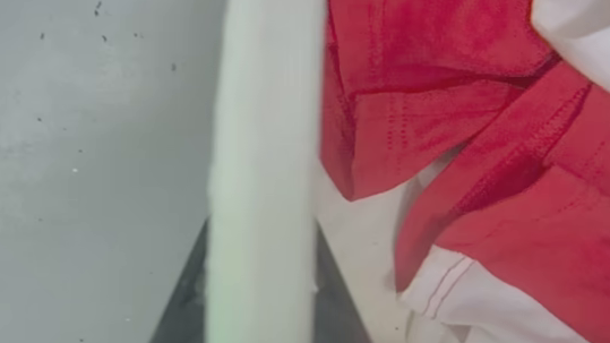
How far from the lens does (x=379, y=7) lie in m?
0.228

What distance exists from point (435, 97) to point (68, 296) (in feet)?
0.548

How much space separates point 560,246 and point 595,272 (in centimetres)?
1.6

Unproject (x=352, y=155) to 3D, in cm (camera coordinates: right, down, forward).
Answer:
(2.0, -0.7, 24.2)

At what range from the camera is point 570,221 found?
215 mm

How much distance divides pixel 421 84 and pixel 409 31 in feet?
0.078

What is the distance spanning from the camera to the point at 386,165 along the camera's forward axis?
23.8 centimetres

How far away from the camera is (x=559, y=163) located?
8.52 inches

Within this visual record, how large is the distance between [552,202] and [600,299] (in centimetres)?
4.3

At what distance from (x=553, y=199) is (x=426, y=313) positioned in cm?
7.2

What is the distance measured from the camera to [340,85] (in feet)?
0.769

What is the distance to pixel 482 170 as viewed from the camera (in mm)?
227

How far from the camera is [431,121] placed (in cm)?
23.6

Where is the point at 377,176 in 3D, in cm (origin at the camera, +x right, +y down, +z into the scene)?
(3.1, 0.2, 23.9)

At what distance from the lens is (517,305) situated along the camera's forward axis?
0.745ft

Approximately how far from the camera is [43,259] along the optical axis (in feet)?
0.653

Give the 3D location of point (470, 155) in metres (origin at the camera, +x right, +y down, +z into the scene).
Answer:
(0.067, -0.006, 0.230)
